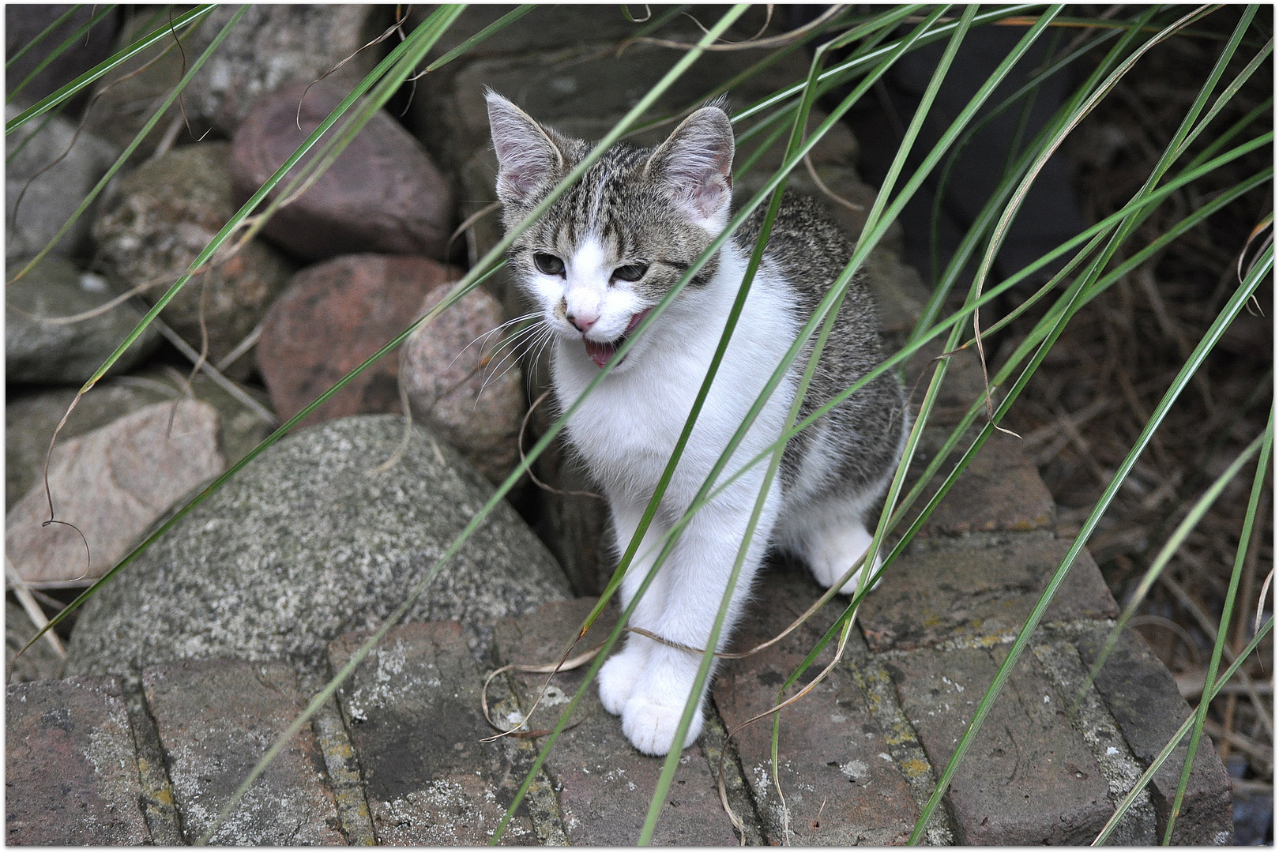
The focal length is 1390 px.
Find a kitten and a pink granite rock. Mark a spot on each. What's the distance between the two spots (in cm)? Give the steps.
Kitten: at (671, 363), depth ~ 53.7 cm
Pink granite rock: at (349, 188), depth ~ 83.5 cm
Offset in the image plane ~ 22.1 cm
Depth offset = 83.5 - 53.7 = 29.8 cm
Distance = sqrt(offset in the image plane**2 + depth offset**2) = sqrt(22.1**2 + 29.8**2) = 37.1 cm
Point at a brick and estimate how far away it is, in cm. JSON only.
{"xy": [979, 591], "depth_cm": 60.5}
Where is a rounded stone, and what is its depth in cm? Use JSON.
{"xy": [320, 558], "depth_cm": 63.1}
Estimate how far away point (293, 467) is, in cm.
66.9
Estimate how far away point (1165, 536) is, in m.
0.873
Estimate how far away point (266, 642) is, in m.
0.610
